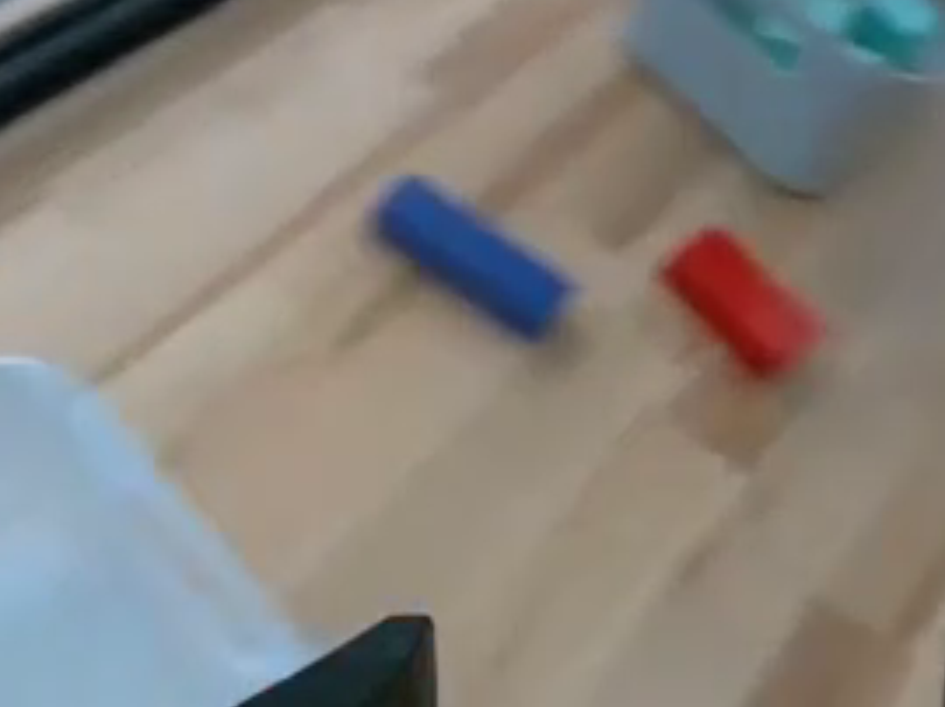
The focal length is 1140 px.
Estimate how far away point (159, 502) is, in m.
0.281
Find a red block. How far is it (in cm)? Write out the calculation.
Pixel: (729, 292)
Edges: (686, 245), (799, 358)
Apparent size = √((799 − 686)² + (358 − 245)²) = 160 px
Physical size ≈ 6.3 cm
Depth = focal length × physical size ÷ apparent size = 1140 × 6.3 ÷ 160 = 44.9 cm
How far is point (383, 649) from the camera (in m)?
0.096
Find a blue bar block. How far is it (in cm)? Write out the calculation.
Pixel: (456, 246)
Edges: (387, 198), (558, 314)
Apparent size = √((558 − 387)² + (314 − 198)²) = 207 px
Physical size ≈ 7.5 cm
Depth = focal length × physical size ÷ apparent size = 1140 × 7.5 ÷ 207 = 41.3 cm
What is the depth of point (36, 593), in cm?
32.5
